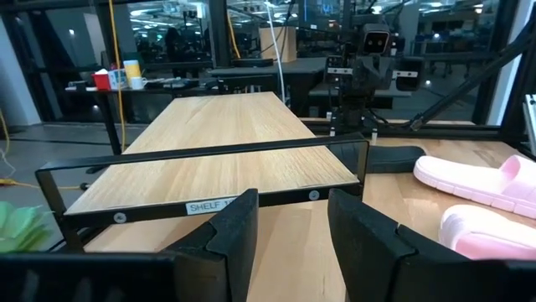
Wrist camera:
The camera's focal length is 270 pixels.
Forward distance along the gripper's pointing direction, fingertips to the pink slide at pixel (501, 188), in inches? around 10.5 inches
What lateral offset do the fingertips have to make up to be aligned with the pink slide at pixel (501, 188), in inches? 13.2 inches right
